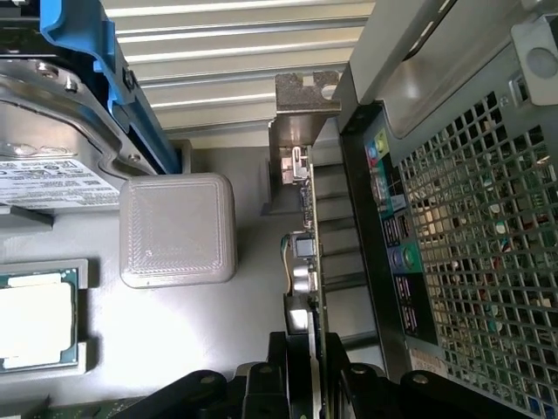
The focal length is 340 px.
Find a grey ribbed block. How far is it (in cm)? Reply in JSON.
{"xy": [180, 228], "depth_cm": 8.5}
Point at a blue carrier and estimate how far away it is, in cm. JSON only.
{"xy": [83, 52], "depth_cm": 8.5}
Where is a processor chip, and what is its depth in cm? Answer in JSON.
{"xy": [30, 323], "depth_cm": 19.1}
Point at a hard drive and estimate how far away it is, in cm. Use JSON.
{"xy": [44, 140], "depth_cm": 11.1}
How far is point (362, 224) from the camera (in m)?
0.221
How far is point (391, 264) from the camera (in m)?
0.214
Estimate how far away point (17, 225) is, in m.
0.204
